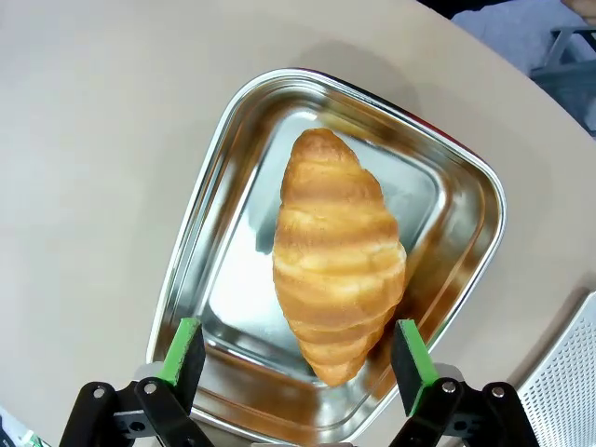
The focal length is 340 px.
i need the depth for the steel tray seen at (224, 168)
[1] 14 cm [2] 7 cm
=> 1
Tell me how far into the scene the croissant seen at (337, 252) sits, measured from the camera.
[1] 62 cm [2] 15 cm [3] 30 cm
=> 2
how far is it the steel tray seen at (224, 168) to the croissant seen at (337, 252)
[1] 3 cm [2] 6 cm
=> 2
